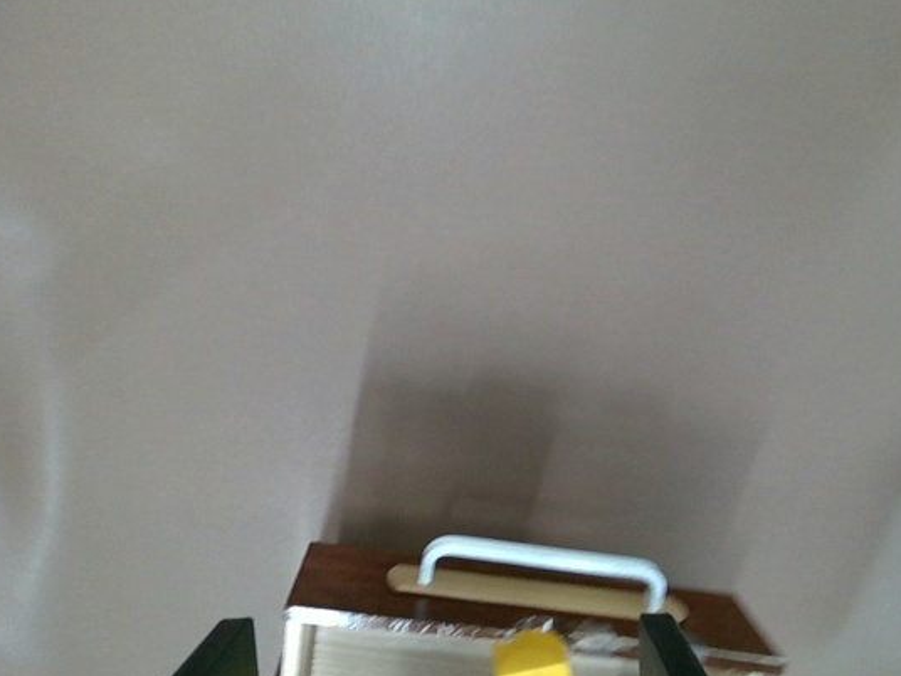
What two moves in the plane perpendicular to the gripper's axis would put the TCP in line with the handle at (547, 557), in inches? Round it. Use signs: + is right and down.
2, 3
